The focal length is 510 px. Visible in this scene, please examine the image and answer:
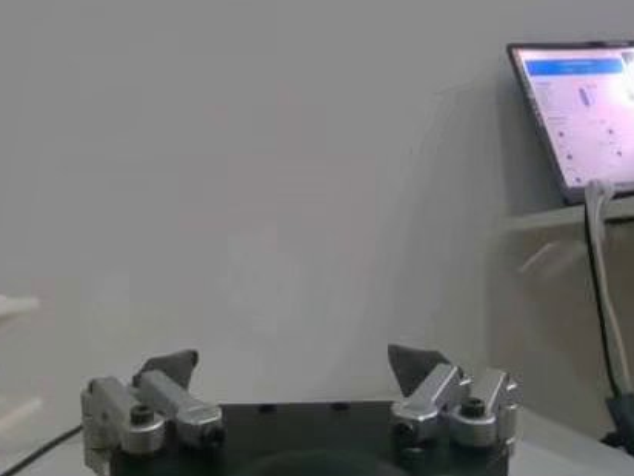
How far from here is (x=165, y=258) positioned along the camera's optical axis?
65.1 centimetres

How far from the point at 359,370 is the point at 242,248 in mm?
229

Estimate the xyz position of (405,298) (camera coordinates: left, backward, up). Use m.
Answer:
(-0.121, -0.711, -0.083)

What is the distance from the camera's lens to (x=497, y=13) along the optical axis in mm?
766

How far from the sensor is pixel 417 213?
72.1 cm

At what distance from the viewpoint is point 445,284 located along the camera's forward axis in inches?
28.47

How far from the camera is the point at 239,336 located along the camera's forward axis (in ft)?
2.17

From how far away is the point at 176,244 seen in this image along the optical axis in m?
0.65

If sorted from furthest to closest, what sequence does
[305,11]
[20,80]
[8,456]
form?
[305,11], [20,80], [8,456]

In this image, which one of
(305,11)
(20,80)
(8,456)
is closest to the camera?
(8,456)

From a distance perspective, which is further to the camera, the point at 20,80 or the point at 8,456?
the point at 20,80

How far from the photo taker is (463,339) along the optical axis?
0.72 metres

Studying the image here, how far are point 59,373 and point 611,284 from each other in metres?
0.76

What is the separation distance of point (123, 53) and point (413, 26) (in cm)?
40.2

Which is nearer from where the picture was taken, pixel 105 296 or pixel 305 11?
pixel 105 296

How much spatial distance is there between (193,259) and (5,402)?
388 millimetres

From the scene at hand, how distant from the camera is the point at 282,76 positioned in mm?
691

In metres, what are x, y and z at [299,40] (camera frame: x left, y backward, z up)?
(0.025, -0.699, 0.269)

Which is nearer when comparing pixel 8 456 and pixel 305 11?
pixel 8 456

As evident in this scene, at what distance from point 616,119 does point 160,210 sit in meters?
0.63

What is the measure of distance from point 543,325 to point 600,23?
0.47 meters

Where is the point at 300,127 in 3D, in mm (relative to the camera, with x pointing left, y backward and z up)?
(23, -693, 150)

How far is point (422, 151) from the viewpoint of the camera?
28.66 inches
